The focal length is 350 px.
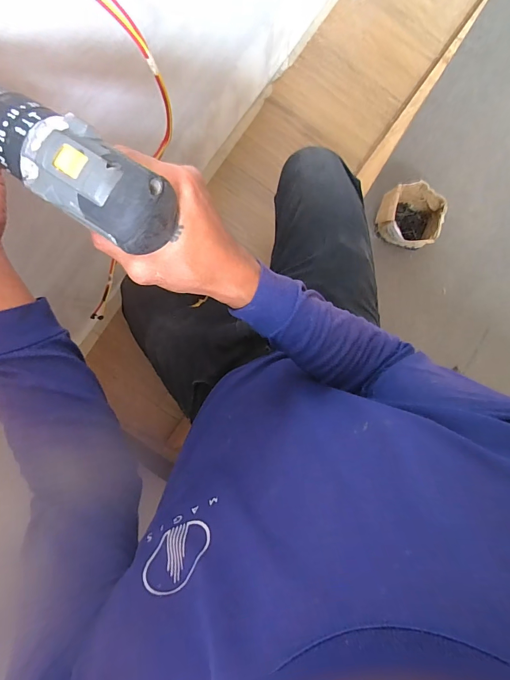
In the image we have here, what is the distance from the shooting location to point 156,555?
260 mm

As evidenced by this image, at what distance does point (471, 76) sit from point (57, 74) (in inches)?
39.32

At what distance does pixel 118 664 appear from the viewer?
0.201m

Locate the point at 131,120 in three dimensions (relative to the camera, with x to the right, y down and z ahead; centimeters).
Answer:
(-17.9, -31.8, 51.0)

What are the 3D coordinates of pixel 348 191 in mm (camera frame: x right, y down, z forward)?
(154, -246, 581)

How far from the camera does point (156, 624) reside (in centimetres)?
21.2

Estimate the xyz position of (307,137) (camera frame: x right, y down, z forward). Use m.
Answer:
(0.132, -0.510, 0.885)

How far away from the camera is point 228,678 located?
16.8cm

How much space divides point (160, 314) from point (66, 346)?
0.320 metres

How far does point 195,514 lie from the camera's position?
0.281 m

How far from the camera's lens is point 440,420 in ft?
0.783

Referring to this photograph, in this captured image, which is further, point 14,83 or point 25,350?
point 14,83

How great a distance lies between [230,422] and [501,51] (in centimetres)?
115.8

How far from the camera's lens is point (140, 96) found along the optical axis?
0.496 m

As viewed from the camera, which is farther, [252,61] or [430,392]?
[252,61]

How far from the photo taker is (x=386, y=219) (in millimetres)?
794

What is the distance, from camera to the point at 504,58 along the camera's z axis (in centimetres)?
88.6

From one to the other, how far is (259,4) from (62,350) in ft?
2.409

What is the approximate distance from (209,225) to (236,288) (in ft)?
0.176

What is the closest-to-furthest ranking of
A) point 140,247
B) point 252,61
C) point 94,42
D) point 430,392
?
point 140,247 < point 430,392 < point 94,42 < point 252,61

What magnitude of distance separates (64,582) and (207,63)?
2.444 ft

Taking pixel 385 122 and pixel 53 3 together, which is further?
pixel 385 122

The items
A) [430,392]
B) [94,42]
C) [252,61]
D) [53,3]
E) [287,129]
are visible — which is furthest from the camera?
[287,129]
